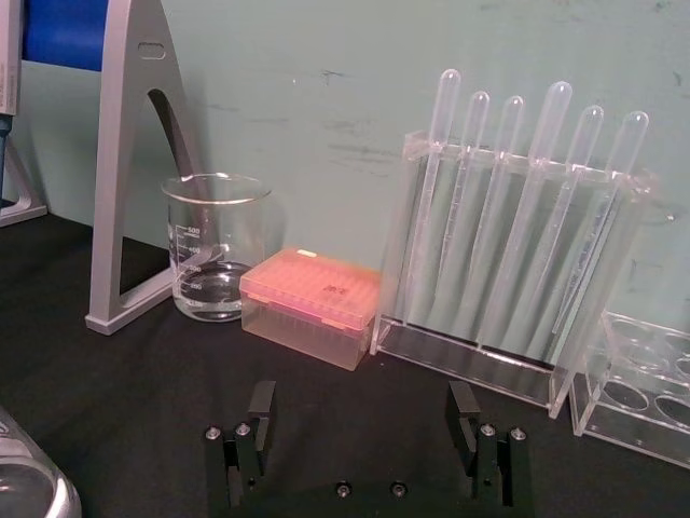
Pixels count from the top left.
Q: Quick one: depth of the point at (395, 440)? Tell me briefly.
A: 28.8 centimeters or so.
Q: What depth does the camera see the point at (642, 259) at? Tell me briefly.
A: Around 32.7 centimeters.
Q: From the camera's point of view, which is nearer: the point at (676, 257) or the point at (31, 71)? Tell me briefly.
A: I'd say the point at (676, 257).
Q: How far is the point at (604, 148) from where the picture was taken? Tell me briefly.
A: About 30.6 centimeters.
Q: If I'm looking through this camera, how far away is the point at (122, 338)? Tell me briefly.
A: I'd say 35.4 centimeters.
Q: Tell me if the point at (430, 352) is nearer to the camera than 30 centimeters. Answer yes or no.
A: No
